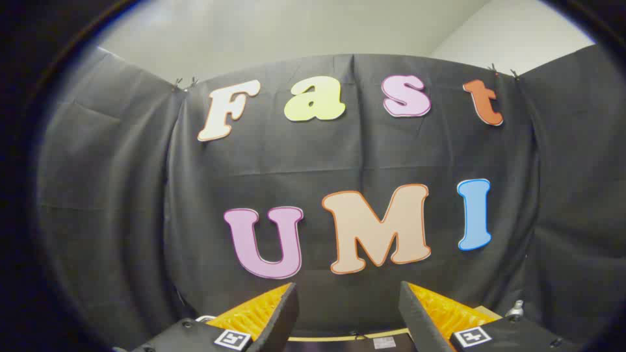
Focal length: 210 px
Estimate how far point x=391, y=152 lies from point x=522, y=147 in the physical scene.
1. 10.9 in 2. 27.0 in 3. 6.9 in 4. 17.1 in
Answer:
2. 27.0 in
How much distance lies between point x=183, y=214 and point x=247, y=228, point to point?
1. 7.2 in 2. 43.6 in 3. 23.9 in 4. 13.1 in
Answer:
4. 13.1 in
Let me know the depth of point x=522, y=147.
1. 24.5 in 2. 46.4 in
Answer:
1. 24.5 in
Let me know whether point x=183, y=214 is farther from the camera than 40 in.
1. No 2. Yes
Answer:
1. No
